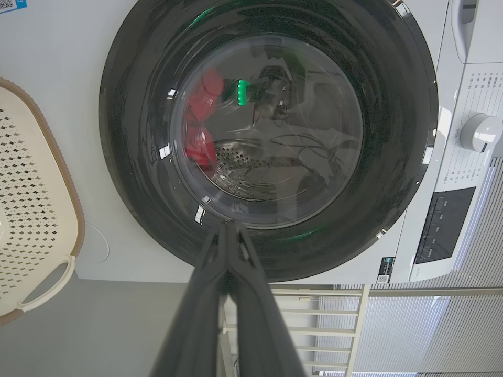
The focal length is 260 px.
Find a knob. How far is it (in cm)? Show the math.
Position in the image: (484, 132)
Endpoints: (476, 151), (486, 114)
Span in the image = sqrt((486 - 476)**2 + (151 - 114)**2) = 38 px
Actual span ~ 5.0 cm
Depth = focal length * actual span / span in the image = 260 * 5.0 / 38 = 34.2 cm
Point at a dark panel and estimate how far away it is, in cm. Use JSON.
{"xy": [442, 225], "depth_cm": 40.6}
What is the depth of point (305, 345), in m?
1.624
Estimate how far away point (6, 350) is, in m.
0.416
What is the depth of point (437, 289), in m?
1.475
